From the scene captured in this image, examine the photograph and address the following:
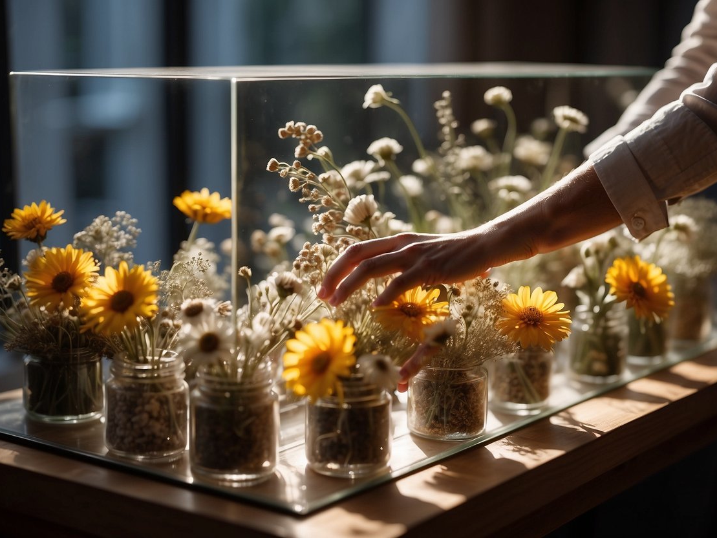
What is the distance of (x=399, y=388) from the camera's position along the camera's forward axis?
1017 millimetres

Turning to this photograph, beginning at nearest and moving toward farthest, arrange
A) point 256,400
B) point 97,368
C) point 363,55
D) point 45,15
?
point 256,400 → point 97,368 → point 45,15 → point 363,55

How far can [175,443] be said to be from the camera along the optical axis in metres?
0.97

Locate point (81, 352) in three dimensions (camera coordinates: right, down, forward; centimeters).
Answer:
(-33, 10, 107)

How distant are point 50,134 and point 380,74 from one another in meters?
0.45

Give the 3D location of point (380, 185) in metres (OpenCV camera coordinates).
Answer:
(0.03, -0.12, 1.33)

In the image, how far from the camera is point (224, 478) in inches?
35.4

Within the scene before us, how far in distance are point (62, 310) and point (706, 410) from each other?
3.10ft

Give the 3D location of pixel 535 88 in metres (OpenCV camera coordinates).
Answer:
(0.29, -0.29, 1.45)

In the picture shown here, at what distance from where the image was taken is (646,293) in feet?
3.82

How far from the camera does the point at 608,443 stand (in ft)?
3.64

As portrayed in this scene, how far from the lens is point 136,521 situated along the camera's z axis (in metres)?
0.88

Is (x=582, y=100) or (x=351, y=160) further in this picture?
(x=582, y=100)

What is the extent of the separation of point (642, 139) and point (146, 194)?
755 millimetres

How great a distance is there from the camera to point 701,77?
1.44 metres

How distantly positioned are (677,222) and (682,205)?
8.0 inches

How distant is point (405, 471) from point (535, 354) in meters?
0.32

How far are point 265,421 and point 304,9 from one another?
2.00 m

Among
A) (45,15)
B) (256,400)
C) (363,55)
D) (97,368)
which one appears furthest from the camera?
(363,55)

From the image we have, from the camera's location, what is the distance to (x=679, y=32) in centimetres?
271

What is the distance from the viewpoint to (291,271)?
1003mm

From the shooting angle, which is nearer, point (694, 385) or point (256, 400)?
point (256, 400)

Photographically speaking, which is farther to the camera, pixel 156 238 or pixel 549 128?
pixel 549 128
